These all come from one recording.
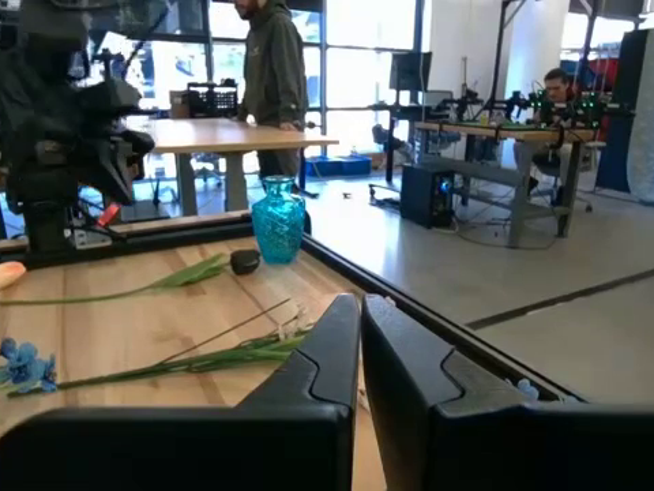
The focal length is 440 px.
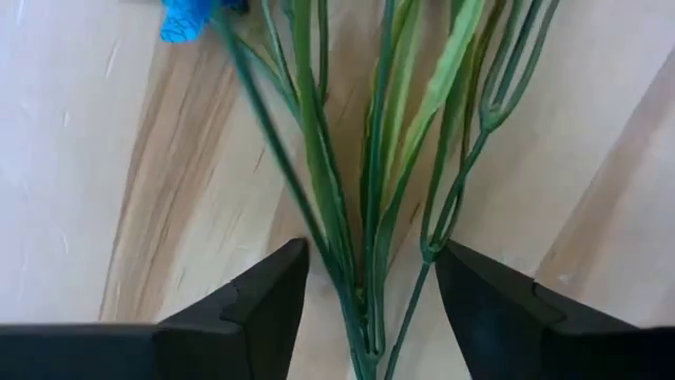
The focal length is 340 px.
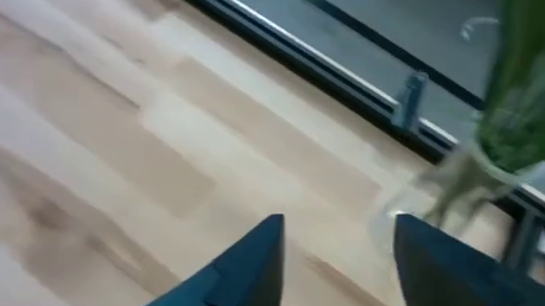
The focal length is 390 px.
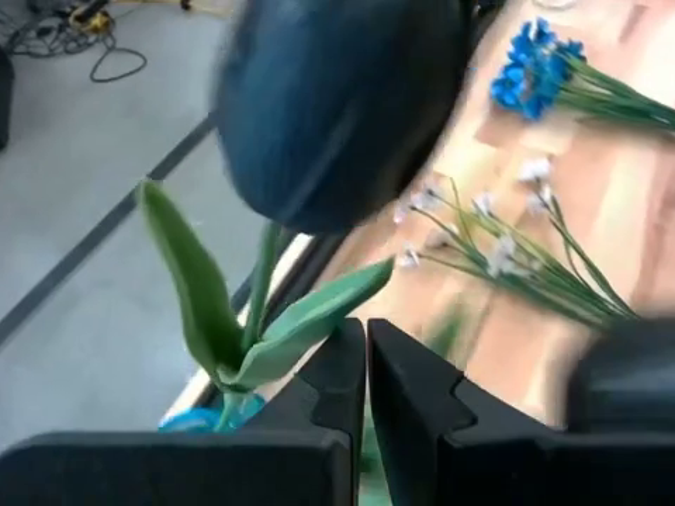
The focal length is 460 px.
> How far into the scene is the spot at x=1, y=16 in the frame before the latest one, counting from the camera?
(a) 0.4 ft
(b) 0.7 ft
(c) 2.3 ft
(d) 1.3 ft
d
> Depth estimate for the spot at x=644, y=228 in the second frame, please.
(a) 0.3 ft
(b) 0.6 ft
a
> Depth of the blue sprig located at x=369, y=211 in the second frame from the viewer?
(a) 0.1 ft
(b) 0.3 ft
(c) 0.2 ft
b
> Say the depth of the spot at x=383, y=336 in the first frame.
0.3 ft
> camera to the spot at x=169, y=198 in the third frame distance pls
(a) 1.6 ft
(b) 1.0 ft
b
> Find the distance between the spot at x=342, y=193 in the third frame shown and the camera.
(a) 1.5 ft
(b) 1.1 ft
b
